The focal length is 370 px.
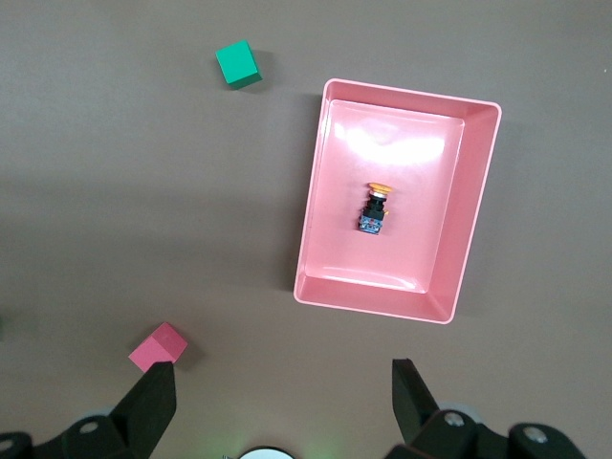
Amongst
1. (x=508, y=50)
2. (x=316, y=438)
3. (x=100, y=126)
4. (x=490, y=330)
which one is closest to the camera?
(x=508, y=50)

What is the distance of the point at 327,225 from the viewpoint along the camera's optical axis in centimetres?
62.6

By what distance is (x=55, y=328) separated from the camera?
68.6cm

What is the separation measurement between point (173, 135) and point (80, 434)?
57.5cm

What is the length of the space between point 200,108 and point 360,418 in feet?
2.050

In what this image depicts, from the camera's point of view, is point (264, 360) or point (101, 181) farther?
point (264, 360)

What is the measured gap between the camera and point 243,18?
0.569 meters

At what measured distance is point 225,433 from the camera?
71.5cm

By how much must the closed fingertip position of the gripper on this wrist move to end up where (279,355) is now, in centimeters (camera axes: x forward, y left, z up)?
(51.4, 4.2, -16.8)

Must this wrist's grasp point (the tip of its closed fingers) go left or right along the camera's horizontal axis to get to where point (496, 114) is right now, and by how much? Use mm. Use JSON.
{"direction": "right", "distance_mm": 258}

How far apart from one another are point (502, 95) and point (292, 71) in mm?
332

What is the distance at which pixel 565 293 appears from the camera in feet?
2.069

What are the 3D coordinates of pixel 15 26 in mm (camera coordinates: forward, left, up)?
(585, 465, 325)

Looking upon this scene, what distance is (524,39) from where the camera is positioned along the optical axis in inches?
21.91

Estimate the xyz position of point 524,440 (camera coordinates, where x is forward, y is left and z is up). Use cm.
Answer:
(9.3, -5.5, -5.3)

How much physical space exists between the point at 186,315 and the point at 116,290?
136 millimetres

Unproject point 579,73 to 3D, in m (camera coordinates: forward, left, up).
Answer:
(0.562, -0.416, 0.242)

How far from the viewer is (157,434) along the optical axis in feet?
0.434

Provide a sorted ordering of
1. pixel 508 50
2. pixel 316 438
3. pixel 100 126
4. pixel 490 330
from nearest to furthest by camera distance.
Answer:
1. pixel 508 50
2. pixel 100 126
3. pixel 490 330
4. pixel 316 438

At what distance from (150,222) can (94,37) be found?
1.004 ft

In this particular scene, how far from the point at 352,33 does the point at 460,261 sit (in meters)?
0.381

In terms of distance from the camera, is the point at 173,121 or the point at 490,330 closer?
the point at 173,121

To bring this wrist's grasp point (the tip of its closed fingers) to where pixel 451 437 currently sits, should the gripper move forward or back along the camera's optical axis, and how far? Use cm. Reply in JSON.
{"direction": "back", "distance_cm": 6.7}

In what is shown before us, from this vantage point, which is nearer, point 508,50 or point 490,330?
point 508,50

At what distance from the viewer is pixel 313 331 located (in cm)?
66.5

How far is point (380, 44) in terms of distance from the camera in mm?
567

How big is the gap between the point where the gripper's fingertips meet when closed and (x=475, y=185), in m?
0.449
